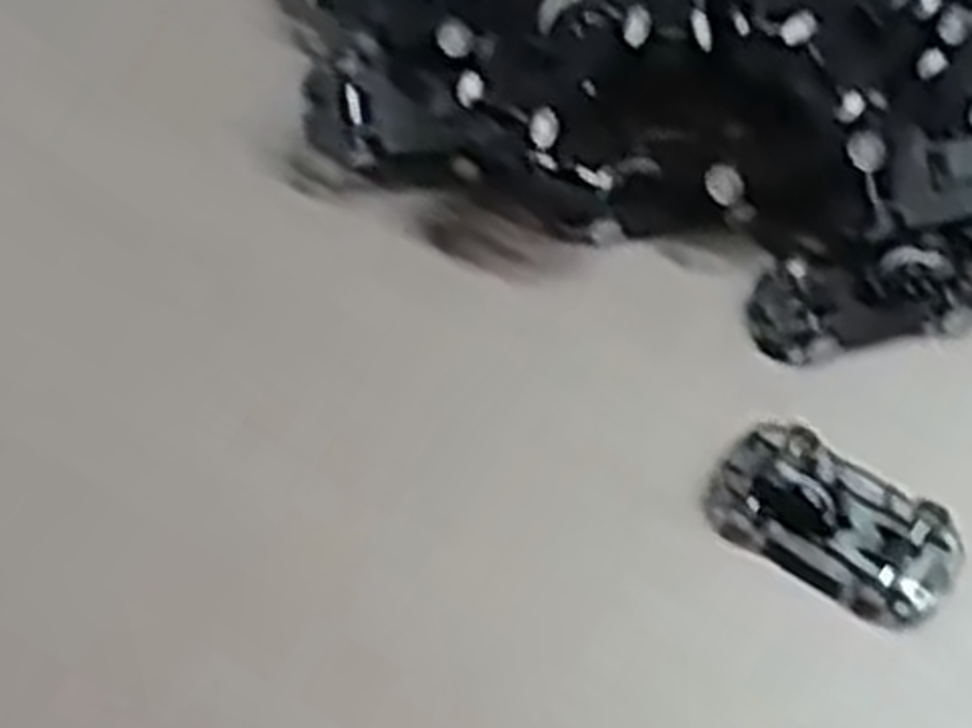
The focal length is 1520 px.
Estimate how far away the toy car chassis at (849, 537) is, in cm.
38.2
